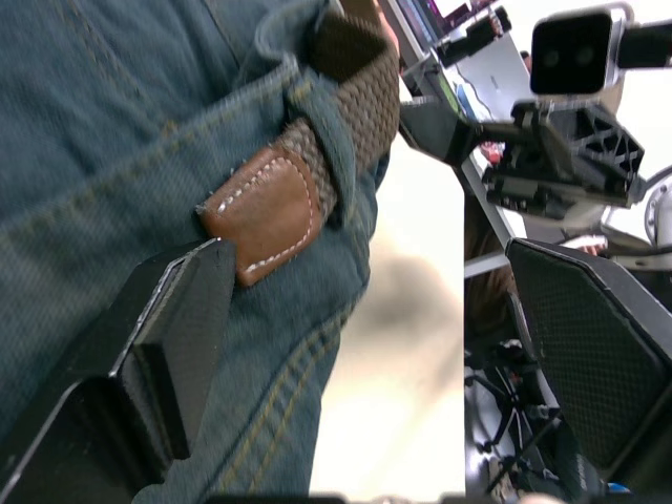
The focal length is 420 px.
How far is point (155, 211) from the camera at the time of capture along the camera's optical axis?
0.090 metres

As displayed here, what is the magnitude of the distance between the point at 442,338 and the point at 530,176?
11.8 centimetres

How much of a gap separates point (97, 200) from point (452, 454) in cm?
21.8

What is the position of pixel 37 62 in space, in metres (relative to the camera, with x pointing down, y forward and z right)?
(-0.042, 0.091, -0.066)

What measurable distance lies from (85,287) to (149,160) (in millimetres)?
29

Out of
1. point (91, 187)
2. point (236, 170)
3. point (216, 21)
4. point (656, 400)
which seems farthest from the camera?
point (216, 21)

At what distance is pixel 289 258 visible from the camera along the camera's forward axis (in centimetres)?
11.6

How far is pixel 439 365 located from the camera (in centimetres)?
25.5

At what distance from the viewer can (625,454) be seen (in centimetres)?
6.4

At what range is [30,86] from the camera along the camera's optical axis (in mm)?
88

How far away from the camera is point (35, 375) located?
7.1 centimetres

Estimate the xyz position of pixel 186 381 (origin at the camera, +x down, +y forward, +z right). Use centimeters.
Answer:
(2.1, 6.7, -2.4)

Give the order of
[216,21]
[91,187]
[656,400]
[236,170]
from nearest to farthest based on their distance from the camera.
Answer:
[656,400] < [91,187] < [236,170] < [216,21]

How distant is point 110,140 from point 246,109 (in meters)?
0.034

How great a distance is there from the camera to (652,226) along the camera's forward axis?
0.905 ft

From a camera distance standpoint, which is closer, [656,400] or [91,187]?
[656,400]

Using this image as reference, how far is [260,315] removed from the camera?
0.383 feet

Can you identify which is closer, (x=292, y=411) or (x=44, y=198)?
(x=44, y=198)

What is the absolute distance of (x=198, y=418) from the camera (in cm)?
7.3

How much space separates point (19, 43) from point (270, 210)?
0.212 feet

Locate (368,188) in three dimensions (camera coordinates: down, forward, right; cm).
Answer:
(-2.6, 17.2, 1.3)

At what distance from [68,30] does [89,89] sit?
1.7cm

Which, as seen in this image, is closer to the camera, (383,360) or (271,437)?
(271,437)
